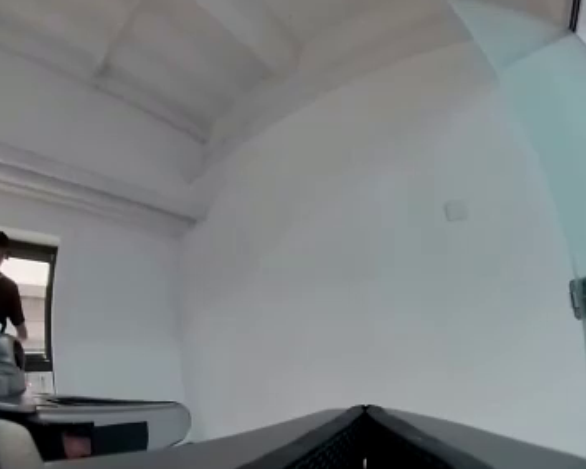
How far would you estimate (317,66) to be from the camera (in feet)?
6.124

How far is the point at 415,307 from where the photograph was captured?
2.997 feet

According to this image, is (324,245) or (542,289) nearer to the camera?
(542,289)

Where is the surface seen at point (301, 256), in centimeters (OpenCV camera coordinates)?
(4.3, 12.0, 138.0)

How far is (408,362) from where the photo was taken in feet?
2.837

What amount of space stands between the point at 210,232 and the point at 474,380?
1997 mm

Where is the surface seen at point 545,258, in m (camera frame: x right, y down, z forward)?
(0.921, 0.047, 0.623)

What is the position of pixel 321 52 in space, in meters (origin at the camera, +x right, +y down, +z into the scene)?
(0.147, -1.515, 1.923)

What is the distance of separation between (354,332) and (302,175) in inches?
37.57

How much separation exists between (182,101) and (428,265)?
2754 mm

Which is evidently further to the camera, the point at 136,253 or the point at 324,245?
the point at 136,253

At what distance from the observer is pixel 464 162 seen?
3.063ft

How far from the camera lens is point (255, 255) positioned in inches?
64.25

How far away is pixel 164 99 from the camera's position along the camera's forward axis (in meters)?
2.446

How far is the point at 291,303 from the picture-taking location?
1349mm

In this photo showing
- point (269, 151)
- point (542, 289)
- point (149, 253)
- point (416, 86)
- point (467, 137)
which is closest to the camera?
point (542, 289)

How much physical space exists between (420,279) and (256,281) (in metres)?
0.987

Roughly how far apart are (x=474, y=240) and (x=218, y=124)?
2.673 metres

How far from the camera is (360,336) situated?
40.92 inches

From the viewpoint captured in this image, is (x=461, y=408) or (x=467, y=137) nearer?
(x=461, y=408)

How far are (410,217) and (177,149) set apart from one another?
2381 millimetres

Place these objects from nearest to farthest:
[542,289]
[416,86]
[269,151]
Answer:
[542,289] → [416,86] → [269,151]

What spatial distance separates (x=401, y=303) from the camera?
95.6 centimetres
